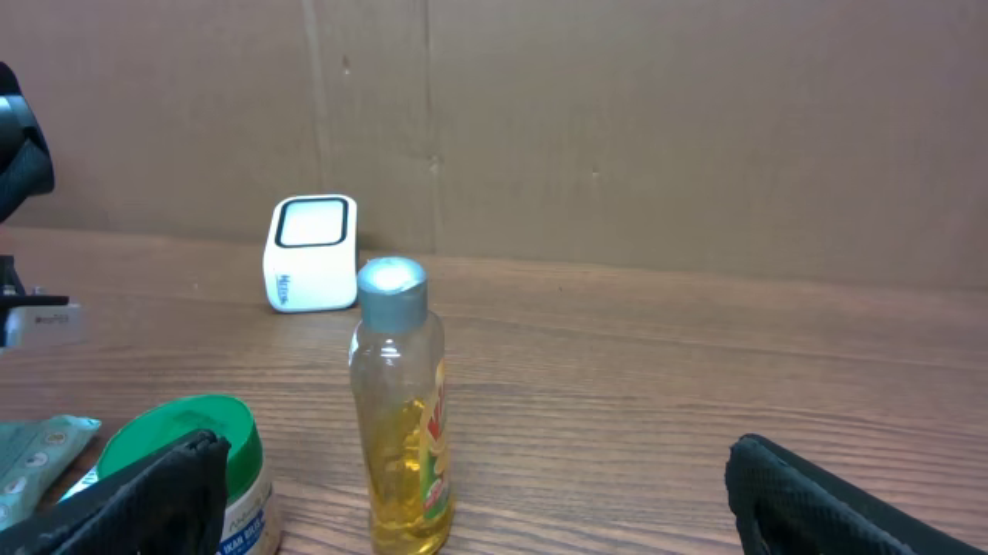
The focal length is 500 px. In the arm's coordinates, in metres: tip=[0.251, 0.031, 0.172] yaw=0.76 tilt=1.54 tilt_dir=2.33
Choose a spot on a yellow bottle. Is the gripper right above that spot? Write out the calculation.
Yellow bottle: at (395, 346)
Going straight down, the gripper lands: below the picture
Error right in the picture ~ -0.042 m
Error up in the picture ~ 0.118 m
Picture right, in the arm's axes = (cos(yaw), sin(yaw)) = (cos(0.76), sin(0.76)) = (0.725, 0.689)
Picture up, in the arm's axes = (-sin(yaw), cos(yaw)) = (-0.689, 0.725)
Move = error right * picture right + error up * picture up = -0.042 * (0.725, 0.689) + 0.118 * (-0.689, 0.725) = (-0.112, 0.057) m
Goal = tip + move = (0.251, 0.031) + (-0.112, 0.057) = (0.139, 0.088) m
Distance to move = sqrt((-0.112)**2 + 0.057**2) = 0.126 m
Lined up (within 0.02 m)? 0.126 >= 0.02, so no
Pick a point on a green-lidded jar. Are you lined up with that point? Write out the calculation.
Green-lidded jar: at (218, 413)
Going straight down, the gripper lands: below the picture
Error right in the picture ~ -0.138 m
Error up in the picture ~ 0.125 m
Picture right, in the arm's axes = (cos(yaw), sin(yaw)) = (cos(0.76), sin(0.76)) = (0.725, 0.689)
Picture up, in the arm's axes = (-sin(yaw), cos(yaw)) = (-0.689, 0.725)
Move = error right * picture right + error up * picture up = -0.138 * (0.725, 0.689) + 0.125 * (-0.689, 0.725) = (-0.186, -0.004) m
Goal = tip + move = (0.251, 0.031) + (-0.186, -0.004) = (0.065, 0.027) m
Distance to move = sqrt((-0.186)**2 + (-0.004)**2) = 0.186 m
Lined up (within 0.02 m)? 0.186 >= 0.02, so no
